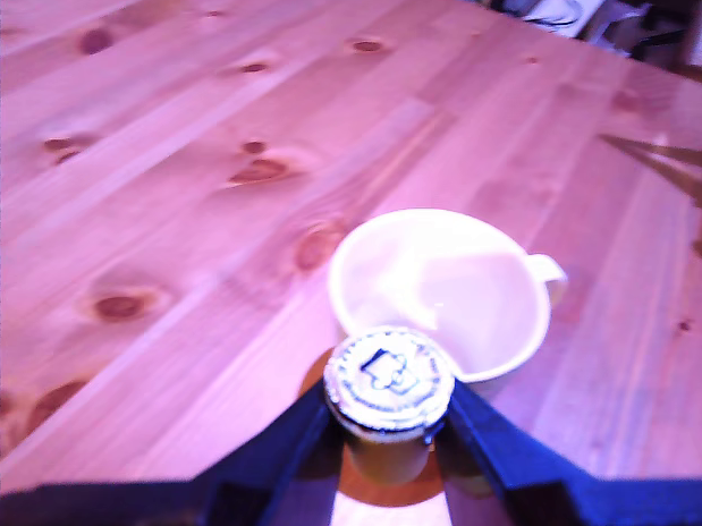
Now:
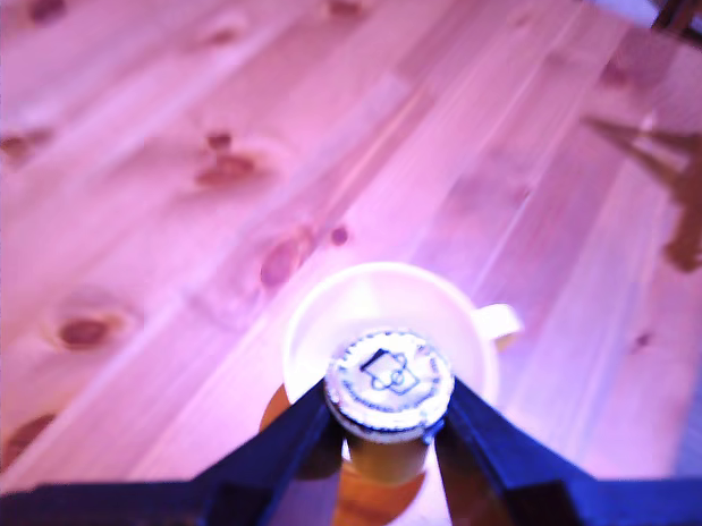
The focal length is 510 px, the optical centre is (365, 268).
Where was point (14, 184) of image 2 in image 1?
[56, 177]
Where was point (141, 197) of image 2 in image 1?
[178, 191]
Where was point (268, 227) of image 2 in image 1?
[301, 218]
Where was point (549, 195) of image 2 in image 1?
[573, 197]
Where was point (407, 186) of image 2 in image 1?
[435, 187]
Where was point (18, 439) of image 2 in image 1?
[47, 402]
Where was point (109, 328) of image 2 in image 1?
[144, 303]
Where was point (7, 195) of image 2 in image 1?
[49, 187]
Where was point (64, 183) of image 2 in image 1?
[105, 178]
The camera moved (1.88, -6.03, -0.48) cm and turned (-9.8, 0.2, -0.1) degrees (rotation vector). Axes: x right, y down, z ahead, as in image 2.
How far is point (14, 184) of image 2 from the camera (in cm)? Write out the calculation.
Match in image 1: (56, 177)
Lens distortion: small
Without the rotation = (56, 177) rotated by (9.8, -0.2, 0.1) degrees = (39, 82)
Shift in y = 82 - 184 = -102 px
Pixels from centre = 82 - 268 = -186 px
Depth = (focal length * move down - pixels from centre * move ahead) / shift = (510 * (-6.03) - (-186) * (-0.48)) / (-102) = (-3075.3 - 89.28) / (-102) = -3164.58 / (-102) = 31.0 cm
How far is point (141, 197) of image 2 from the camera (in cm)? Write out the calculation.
Match in image 1: (178, 191)
Lens distortion: small
Without the rotation = (178, 191) rotated by (9.8, -0.2, 0.1) degrees = (168, 98)
Shift in y = 98 - 197 = -99 px
Pixels from centre = 98 - 268 = -170 px
Depth = (focal length * move down - pixels from centre * move ahead) / shift = (510 * (-6.03) - (-170) * (-0.48)) / (-99) = (-3075.3 - 81.6) / (-99) = -3156.9 / (-99) = 31.9 cm
